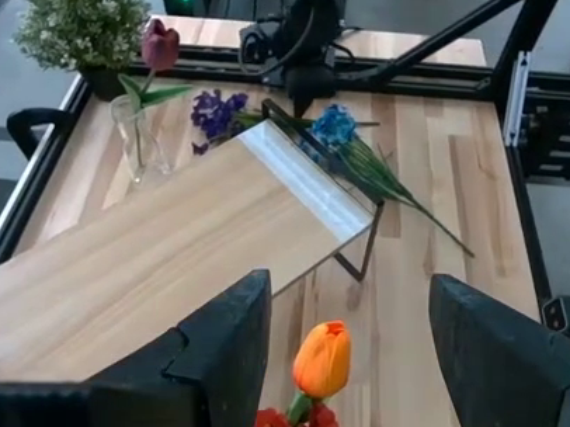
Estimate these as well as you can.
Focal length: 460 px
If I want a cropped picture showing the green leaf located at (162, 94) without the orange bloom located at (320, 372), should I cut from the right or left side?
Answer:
right
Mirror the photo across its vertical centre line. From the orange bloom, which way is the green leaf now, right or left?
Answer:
right
